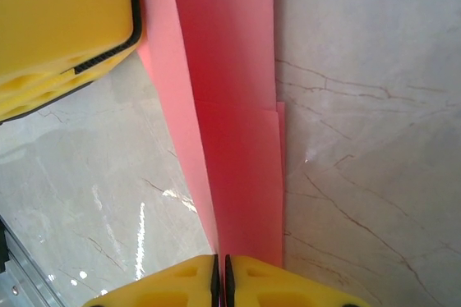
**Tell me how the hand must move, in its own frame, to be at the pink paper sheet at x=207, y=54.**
left by 0.4 cm / up by 5.8 cm / forward by 1.6 cm

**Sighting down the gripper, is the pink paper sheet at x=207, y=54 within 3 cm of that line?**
nope

